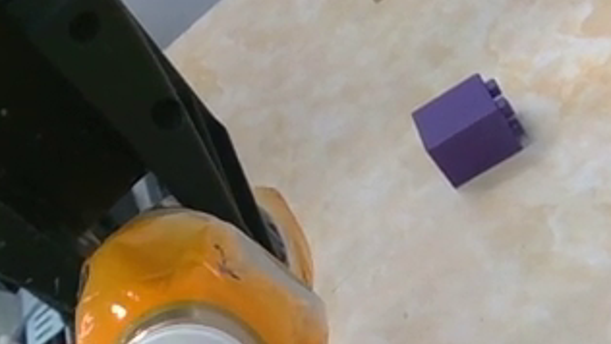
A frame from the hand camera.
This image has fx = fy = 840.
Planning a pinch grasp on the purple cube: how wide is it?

45 millimetres

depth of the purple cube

398 millimetres

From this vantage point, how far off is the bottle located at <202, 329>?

155 millimetres

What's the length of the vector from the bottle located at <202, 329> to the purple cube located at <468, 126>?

286 millimetres

